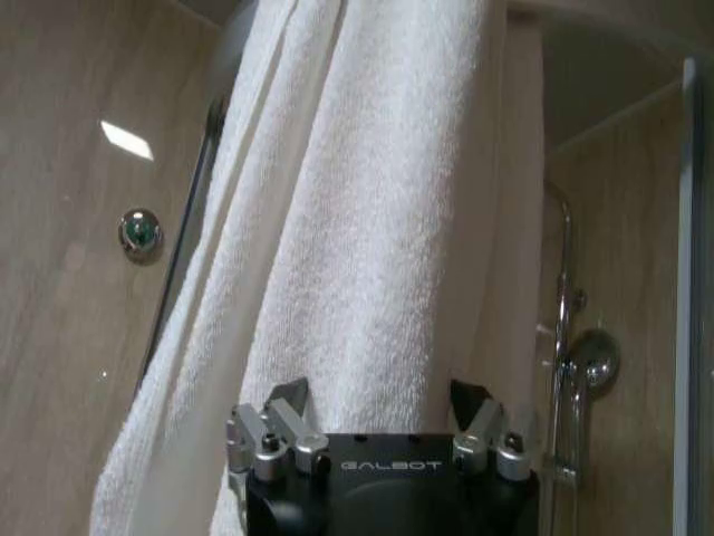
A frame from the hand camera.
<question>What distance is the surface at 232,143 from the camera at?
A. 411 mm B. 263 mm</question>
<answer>B</answer>
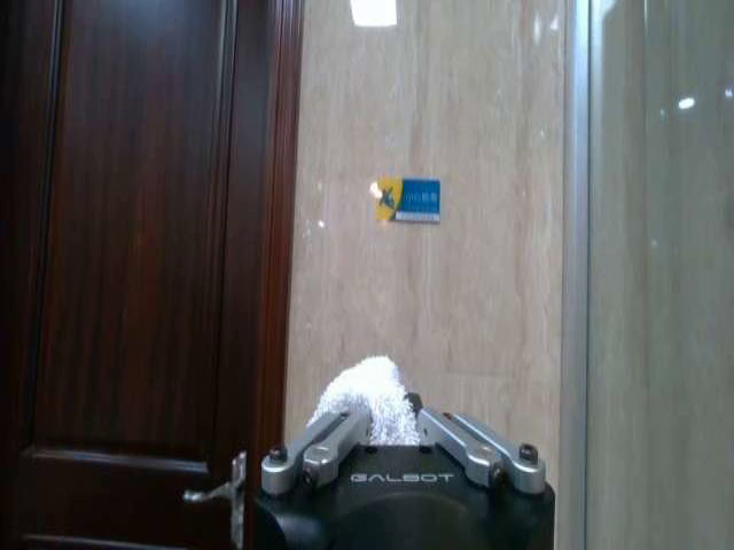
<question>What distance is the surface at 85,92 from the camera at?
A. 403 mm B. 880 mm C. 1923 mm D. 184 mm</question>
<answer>B</answer>
